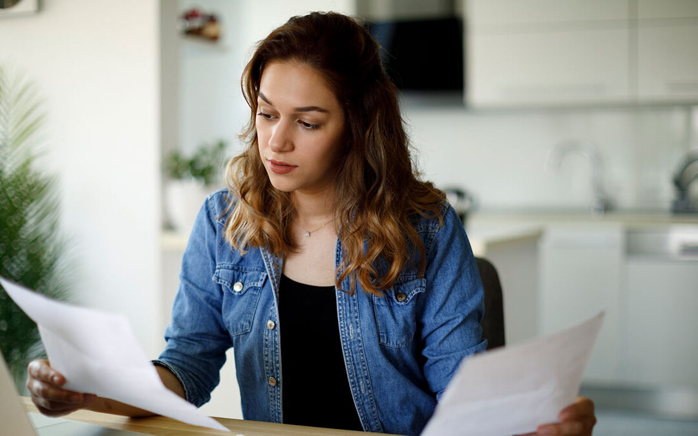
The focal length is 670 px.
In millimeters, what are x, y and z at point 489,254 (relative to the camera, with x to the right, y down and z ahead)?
(492, 129, 2359)

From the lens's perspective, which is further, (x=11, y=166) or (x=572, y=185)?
(x=572, y=185)

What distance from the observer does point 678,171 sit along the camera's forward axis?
13.2 feet

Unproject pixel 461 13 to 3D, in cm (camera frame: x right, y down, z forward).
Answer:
(70, -128, 421)

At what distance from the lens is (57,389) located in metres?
0.91

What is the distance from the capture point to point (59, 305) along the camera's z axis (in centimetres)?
75

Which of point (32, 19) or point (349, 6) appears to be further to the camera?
point (349, 6)

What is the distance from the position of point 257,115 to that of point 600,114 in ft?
11.2

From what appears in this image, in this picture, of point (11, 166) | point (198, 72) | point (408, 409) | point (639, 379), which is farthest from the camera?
point (198, 72)

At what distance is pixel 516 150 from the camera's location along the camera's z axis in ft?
14.0

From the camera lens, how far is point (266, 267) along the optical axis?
1260 mm

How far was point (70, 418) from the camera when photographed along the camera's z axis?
38.9 inches

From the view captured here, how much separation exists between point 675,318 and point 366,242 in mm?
2868

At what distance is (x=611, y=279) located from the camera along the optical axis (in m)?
3.59

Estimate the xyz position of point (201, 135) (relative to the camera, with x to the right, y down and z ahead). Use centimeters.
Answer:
(-105, -59, 482)

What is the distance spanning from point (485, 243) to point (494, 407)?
152 cm

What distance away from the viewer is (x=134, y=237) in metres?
2.61

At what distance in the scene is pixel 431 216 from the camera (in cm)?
125

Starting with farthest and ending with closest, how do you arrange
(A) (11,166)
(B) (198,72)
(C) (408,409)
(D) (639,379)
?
(B) (198,72)
(D) (639,379)
(A) (11,166)
(C) (408,409)

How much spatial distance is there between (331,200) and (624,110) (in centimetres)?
333

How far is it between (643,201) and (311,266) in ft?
11.2

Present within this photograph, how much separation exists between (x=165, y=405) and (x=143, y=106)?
195 centimetres

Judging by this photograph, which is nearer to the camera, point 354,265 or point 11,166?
point 354,265
